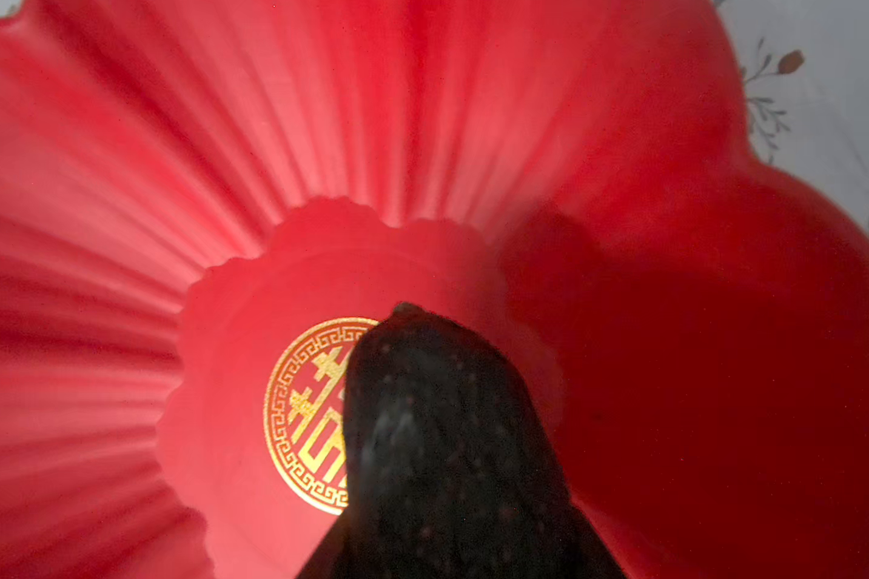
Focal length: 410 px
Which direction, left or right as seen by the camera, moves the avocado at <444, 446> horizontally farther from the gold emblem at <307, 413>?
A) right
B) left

A)

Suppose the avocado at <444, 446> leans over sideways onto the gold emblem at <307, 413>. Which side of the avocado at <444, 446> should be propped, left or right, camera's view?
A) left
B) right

A)

